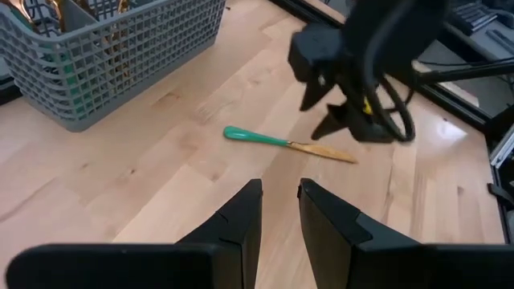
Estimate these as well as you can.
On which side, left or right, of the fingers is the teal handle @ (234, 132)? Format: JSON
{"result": "left"}

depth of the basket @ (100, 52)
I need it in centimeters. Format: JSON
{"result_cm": 26.4}

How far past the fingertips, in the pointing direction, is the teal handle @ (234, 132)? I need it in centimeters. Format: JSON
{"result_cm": 26.5}

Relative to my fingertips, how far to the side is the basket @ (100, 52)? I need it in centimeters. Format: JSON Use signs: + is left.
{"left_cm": 17.3}

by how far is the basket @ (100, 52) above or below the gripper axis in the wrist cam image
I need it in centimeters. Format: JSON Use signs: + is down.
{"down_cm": -5.6}

